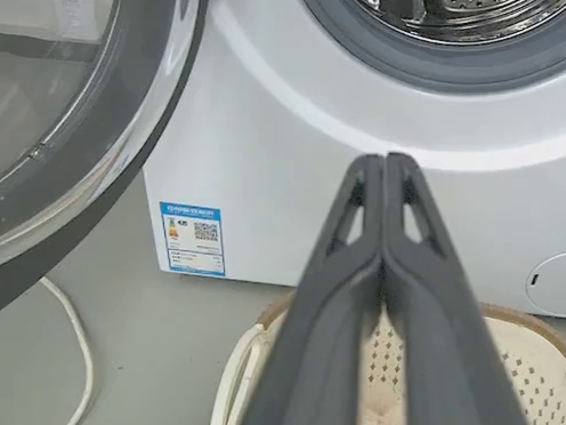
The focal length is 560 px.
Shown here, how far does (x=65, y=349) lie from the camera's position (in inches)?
27.08

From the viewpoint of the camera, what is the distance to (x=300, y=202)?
2.009ft

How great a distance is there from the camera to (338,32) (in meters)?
0.499

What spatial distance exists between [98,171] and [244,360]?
0.215m

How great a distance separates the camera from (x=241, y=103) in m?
0.547

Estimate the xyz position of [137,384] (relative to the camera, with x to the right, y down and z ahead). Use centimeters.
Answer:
(-14.7, 17.8, 65.2)

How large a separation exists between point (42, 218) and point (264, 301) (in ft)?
1.403

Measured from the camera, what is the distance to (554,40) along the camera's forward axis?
0.457m

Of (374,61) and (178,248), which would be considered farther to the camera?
(178,248)

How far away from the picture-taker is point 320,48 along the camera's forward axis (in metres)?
0.512

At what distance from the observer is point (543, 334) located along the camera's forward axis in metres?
0.494

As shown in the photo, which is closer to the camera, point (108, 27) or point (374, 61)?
point (108, 27)

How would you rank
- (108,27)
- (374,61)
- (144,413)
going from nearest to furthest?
1. (108,27)
2. (374,61)
3. (144,413)

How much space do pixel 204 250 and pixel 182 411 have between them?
0.559ft

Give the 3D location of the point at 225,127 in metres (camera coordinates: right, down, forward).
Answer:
(-0.056, -0.084, 0.569)

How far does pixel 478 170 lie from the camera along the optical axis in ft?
1.756

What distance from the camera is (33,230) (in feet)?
1.050

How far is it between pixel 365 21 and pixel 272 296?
0.373 meters

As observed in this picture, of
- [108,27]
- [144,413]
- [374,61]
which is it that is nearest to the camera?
[108,27]

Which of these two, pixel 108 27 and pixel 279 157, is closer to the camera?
pixel 108 27

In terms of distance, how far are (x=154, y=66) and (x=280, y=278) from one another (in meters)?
0.398

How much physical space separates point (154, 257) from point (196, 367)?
184 mm

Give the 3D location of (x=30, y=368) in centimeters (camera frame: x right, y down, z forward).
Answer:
(-26.2, 16.2, 67.4)
